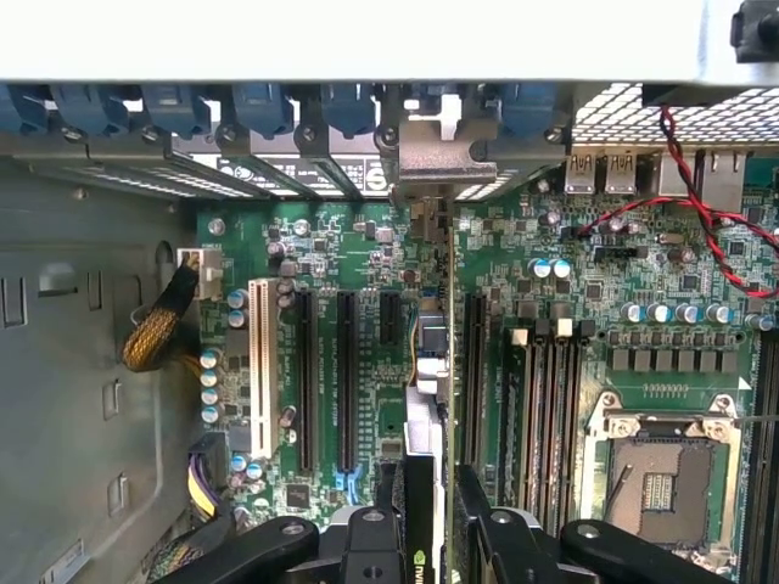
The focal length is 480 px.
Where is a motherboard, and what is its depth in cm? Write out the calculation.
Location: (604, 361)
Endpoints: (201, 333), (755, 395)
Size in the image = sqrt((755 - 201)**2 + (395 - 333)**2) = 557 px
Physical size ~ 27.5 cm
Distance from the camera = focal length * physical size / size in the image = 480 * 27.5 / 557 = 23.7 cm
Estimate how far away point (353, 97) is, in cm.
10.5
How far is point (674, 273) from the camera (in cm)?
22.8
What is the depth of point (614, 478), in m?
0.237
